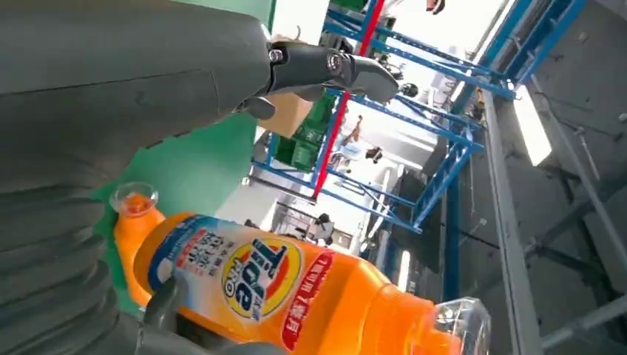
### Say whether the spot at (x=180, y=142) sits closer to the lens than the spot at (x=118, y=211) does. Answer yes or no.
no

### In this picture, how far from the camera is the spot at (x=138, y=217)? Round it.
46 cm

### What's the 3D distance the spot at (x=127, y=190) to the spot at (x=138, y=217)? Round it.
4 cm

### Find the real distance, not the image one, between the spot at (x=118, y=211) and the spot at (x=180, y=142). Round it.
17 cm

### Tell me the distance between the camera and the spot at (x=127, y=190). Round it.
46 cm

